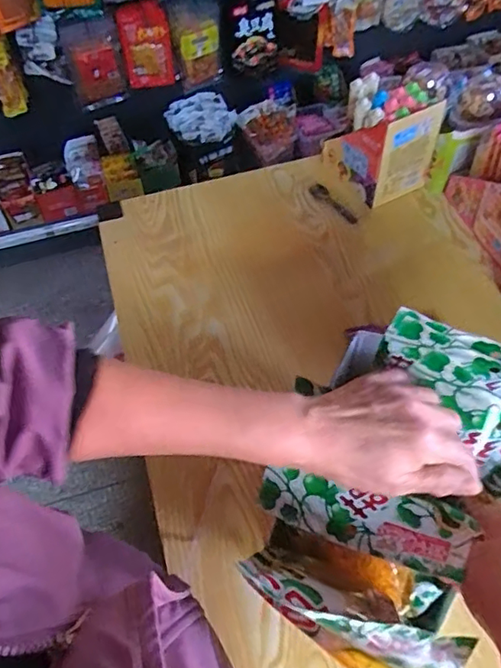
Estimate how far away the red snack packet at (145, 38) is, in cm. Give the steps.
Edges: (139, 0), (155, 88)
Real size: about 28.6 cm
Apparent size = sqrt((155 - 139)^2 + (88 - 0)^2) = 89 px
Focal length: about 550 px
Distance = focal length * real size / apparent size = 550 * 28.6 / 89 = 176.7 cm
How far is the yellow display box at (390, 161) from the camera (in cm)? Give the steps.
Edges: (322, 157), (444, 115)
Real size: about 20.4 cm
Apparent size = sqrt((444 - 322)^2 + (157 - 115)^2) = 129 px
Distance = focal length * real size / apparent size = 550 * 20.4 / 129 = 87.0 cm
